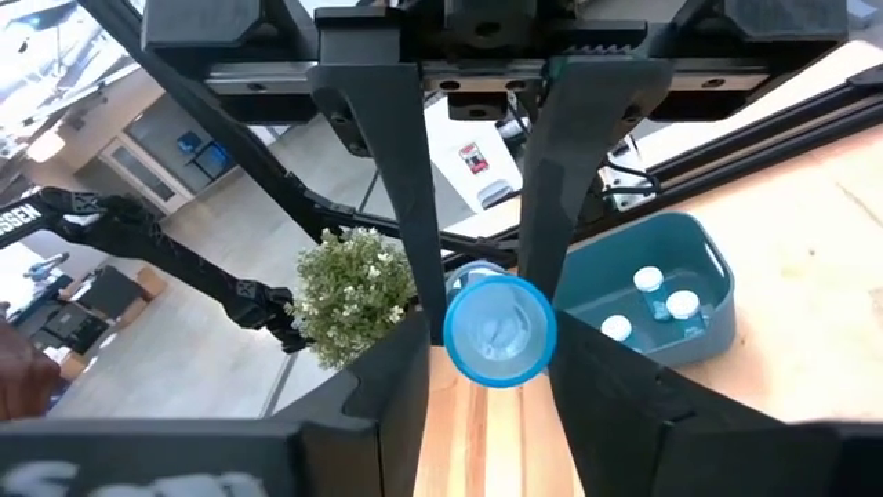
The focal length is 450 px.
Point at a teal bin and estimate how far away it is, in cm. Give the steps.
Pixel: (664, 242)
Endpoints: (589, 243), (734, 321)
Apparent span = √((734 - 589)² + (321 - 243)²) = 165 px
True span ≈ 16.4 cm
Distance from the camera = focal length × true span / apparent span = 450 × 16.4 / 165 = 44.7 cm
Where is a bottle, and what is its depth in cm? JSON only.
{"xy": [649, 278], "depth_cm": 43.8}
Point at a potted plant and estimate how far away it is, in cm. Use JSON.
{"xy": [356, 283], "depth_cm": 54.8}
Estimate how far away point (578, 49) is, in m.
0.124
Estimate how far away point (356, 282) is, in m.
0.548
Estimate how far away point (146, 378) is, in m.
3.602
